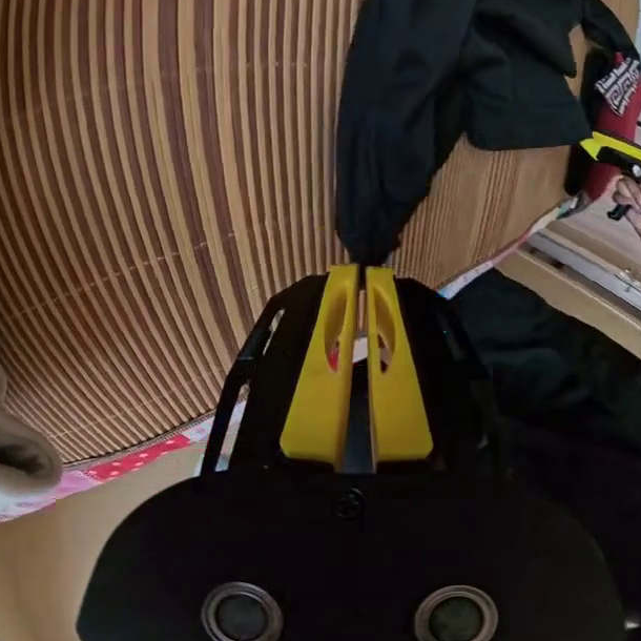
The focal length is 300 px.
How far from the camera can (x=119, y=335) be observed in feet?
0.505

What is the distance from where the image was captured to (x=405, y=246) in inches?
9.74

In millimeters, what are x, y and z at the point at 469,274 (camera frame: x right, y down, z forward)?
(194, -56, 353)

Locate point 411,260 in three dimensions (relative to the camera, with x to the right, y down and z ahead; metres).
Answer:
(0.084, -0.055, 0.263)

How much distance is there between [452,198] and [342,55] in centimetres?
17.1

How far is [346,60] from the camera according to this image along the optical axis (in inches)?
4.75

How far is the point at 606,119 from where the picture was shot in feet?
1.021

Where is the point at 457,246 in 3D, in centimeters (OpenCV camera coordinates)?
(15.1, -7.9, 29.6)

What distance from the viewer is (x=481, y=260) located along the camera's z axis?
357mm

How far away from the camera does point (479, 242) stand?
32.3 cm

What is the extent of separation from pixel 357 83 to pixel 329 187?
0.065 m

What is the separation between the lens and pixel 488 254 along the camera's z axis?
1.189 ft

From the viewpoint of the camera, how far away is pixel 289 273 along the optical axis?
19.5 cm

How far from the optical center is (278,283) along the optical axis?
195mm
